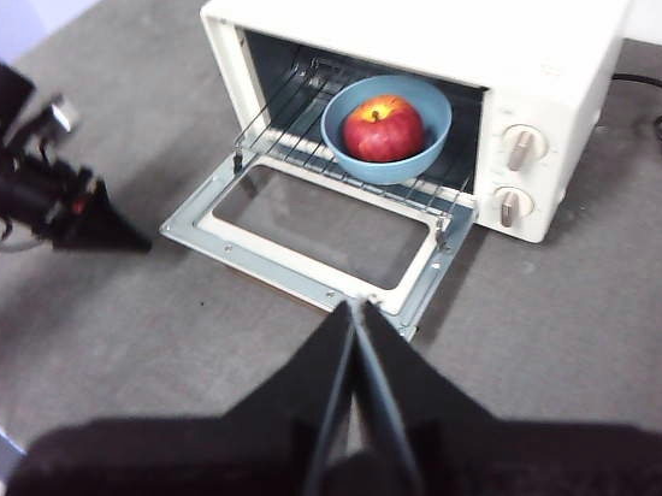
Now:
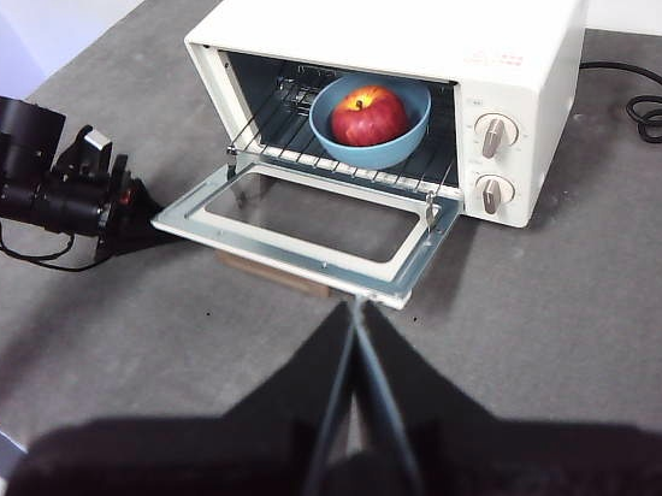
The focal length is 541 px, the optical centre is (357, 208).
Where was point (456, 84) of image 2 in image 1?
[487, 91]
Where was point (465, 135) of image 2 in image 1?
[489, 144]
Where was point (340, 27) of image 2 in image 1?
[366, 15]
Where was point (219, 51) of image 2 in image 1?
[236, 27]
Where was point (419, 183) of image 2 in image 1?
[437, 189]
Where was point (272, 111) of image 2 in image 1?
[286, 100]
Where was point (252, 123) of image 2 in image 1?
[264, 112]
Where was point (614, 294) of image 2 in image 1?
[625, 320]
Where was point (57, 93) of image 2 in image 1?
[56, 50]
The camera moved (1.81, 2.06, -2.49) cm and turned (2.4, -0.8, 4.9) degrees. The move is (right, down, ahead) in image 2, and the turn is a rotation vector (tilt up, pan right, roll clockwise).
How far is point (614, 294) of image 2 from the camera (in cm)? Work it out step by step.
Same point in image 1: (625, 320)
Lens distortion: small
With the camera's turn undone = (625, 320) rotated by (-2.4, 0.8, -4.9) degrees = (647, 321)
Disparity in x = 647 − 614 = 33 px
Pixels from centre = 647 − 357 = 290 px
Depth = (focal length × move right − pixels from centre × move ahead) / disparity = (541 × 1.81 − 290 × (-2.49)) / 33 = (979.21 − (-722.1)) / 33 = 1701.31 / 33 = 51.6 cm
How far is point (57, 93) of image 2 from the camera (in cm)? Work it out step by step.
Same point in image 1: (56, 50)
Lens distortion: small
With the camera's turn undone = (56, 50) rotated by (-2.4, 0.8, -4.9) degrees = (58, 101)
Disparity in y = 101 − 93 = 8 px, too small to triangulate
Depth by eye ≈ 90.8 cm
